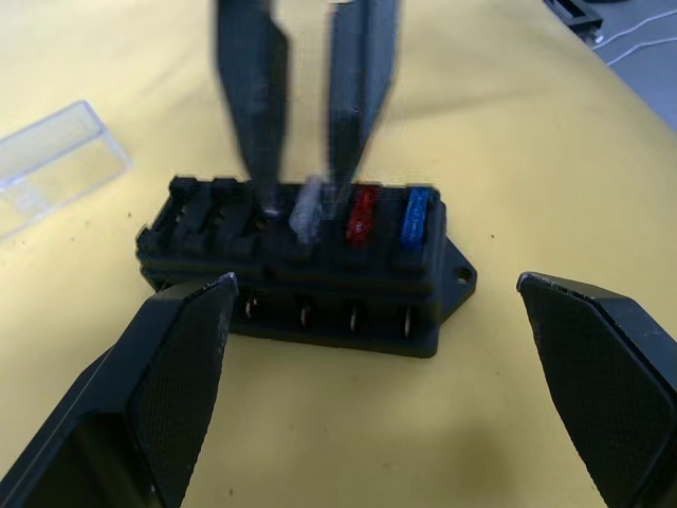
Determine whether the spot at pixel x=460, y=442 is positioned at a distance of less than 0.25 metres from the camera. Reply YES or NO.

YES

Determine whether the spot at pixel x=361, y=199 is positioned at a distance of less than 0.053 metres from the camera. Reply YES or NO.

NO

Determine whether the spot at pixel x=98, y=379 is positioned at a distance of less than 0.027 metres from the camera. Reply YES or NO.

NO

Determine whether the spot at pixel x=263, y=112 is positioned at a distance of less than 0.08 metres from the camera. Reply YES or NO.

NO

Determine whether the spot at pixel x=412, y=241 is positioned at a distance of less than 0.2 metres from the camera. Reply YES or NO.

YES

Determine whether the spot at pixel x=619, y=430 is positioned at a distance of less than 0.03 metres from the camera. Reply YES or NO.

NO

